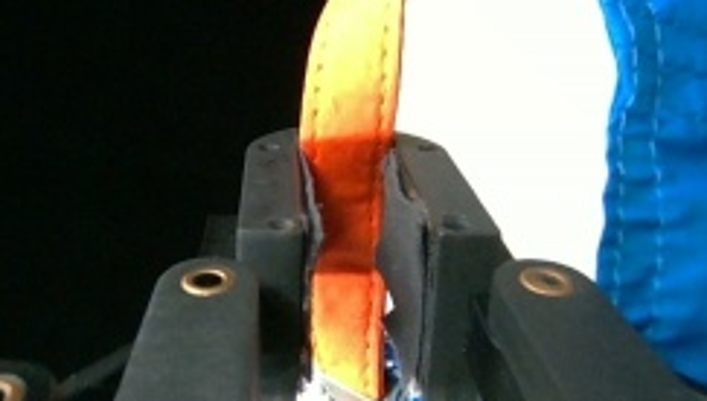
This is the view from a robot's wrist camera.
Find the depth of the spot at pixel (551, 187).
about 0.43 m
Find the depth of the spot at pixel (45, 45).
about 1.01 m
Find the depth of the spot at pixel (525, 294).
about 0.08 m
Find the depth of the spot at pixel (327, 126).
about 0.11 m
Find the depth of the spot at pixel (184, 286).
about 0.07 m
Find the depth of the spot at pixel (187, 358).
about 0.06 m
